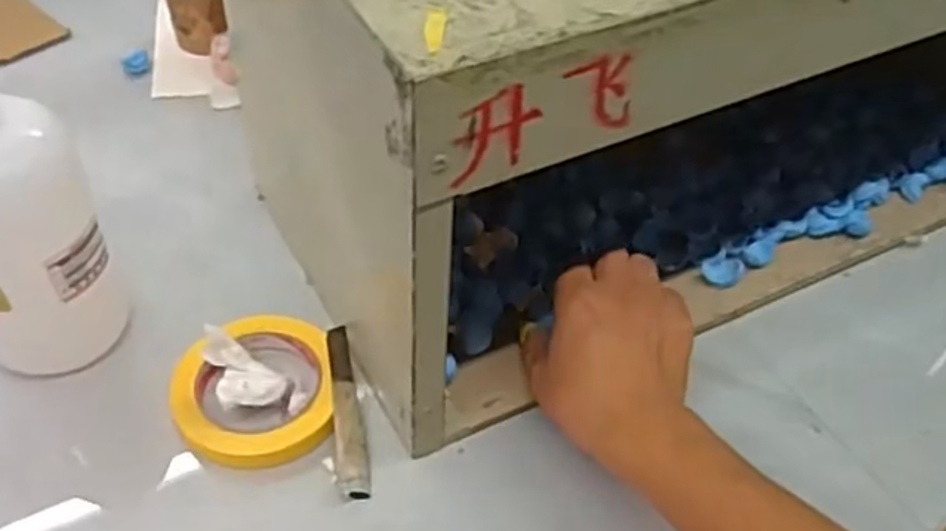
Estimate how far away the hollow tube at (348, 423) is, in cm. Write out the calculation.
Edges: (339, 326), (354, 500)
Physical span ≈ 11.0 cm
Span in the image = √((354 − 339)² + (500 − 326)²) = 175 px
Focal length ≈ 930 px
Depth = focal length × physical span ÷ span in the image = 930 × 11.0 ÷ 175 = 58.5 cm
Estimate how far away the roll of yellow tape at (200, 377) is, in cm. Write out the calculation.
Edges: (168, 391), (332, 391)
Physical span ≈ 10.5 cm
Span in the image = 332 − 168 = 164 px
Depth = focal length × physical span ÷ span in the image = 930 × 10.5 ÷ 164 = 59.5 cm
